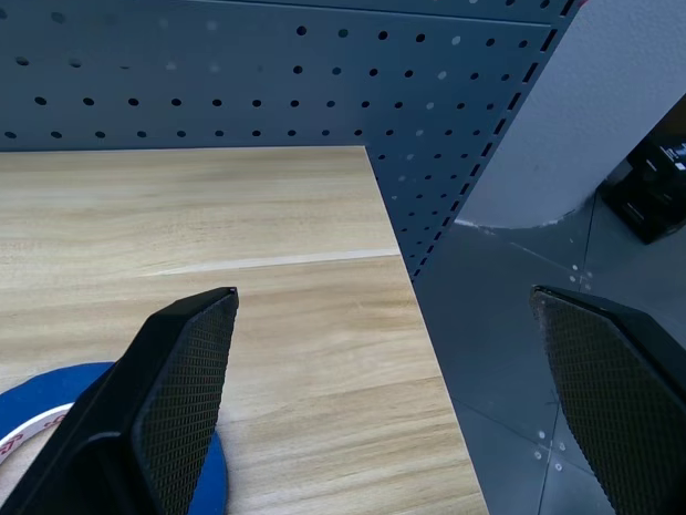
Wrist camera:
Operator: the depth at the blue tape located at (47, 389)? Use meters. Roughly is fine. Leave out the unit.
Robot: 0.17
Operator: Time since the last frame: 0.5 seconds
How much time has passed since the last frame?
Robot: 0.5 seconds have passed since the last frame.
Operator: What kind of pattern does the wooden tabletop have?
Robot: It has a pale wood grain with streaks running across it.
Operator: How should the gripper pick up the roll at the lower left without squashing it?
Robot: Grip the ring gently
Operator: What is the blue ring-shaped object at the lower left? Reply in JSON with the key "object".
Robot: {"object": "roll of tape"}
